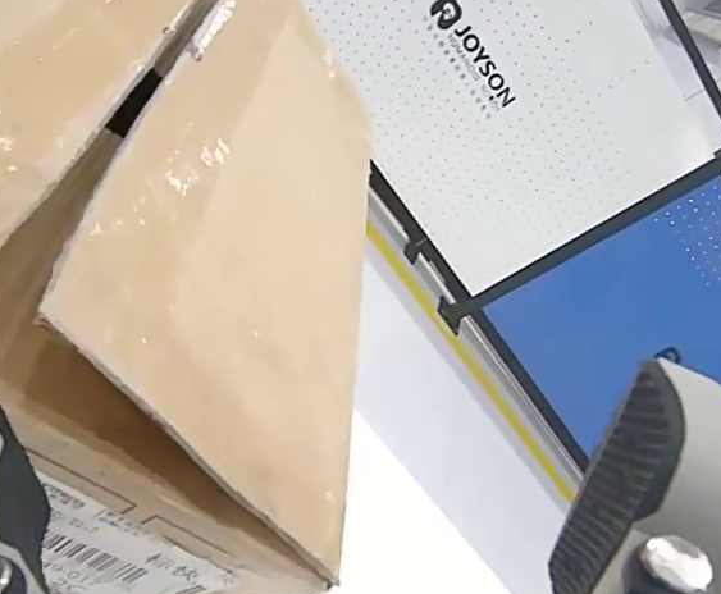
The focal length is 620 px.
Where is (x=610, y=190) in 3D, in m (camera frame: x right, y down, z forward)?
(0.846, -0.338, 2.166)

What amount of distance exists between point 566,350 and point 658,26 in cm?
120.4

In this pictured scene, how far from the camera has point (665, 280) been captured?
2.262 m

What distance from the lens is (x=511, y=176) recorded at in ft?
7.332

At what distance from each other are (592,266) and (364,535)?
6.747 feet

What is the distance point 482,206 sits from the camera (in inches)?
91.10

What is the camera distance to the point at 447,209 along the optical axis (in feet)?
7.724

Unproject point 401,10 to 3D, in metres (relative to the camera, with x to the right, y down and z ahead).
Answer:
(0.120, -0.913, 2.079)

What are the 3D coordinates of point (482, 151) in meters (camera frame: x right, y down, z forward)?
(0.411, -0.478, 2.222)

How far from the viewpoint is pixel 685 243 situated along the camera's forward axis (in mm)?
2184

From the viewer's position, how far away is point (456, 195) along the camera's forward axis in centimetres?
231.7

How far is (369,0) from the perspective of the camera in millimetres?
2090

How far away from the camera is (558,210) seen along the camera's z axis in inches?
88.45

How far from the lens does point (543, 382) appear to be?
2.582m
